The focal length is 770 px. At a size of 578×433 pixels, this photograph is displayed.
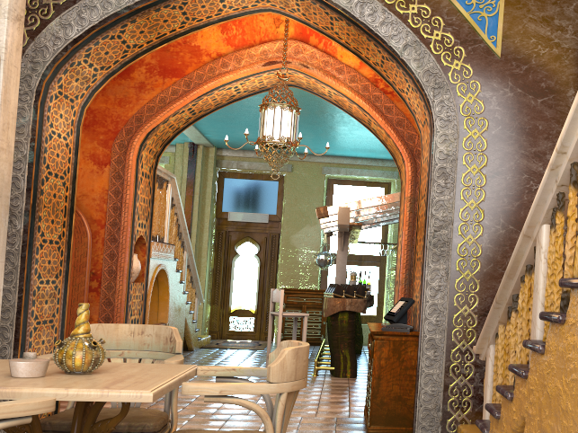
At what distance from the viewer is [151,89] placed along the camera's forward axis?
1088 centimetres

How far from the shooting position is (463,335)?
7169mm

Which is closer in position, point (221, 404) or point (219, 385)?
point (219, 385)

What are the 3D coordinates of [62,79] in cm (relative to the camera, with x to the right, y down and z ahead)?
(-208, -127, 794)

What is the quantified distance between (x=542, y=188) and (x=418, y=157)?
6144 mm

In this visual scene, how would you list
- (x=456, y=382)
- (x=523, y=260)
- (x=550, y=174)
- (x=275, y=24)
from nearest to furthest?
(x=550, y=174) → (x=523, y=260) → (x=456, y=382) → (x=275, y=24)

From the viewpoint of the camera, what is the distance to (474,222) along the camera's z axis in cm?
725

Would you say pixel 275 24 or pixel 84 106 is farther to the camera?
pixel 275 24

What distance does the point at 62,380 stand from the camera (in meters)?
3.69

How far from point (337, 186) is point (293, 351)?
1487 cm

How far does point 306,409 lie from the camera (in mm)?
8918

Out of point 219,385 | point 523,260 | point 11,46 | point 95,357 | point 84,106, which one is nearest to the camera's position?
point 219,385

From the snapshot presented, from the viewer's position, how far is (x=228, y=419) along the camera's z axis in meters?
8.30

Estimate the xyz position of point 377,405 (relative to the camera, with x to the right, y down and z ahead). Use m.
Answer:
(0.86, 1.81, 7.26)

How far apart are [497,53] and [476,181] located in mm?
1275

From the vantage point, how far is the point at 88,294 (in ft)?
35.2

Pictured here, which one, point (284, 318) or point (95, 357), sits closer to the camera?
point (95, 357)

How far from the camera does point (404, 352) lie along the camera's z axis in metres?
7.28

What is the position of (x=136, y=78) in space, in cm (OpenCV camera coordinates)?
(-197, -180, 1090)

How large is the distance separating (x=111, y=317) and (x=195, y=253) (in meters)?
7.42

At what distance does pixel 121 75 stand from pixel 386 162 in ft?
28.3

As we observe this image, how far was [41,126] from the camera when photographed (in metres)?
7.74

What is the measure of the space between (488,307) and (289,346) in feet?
11.6
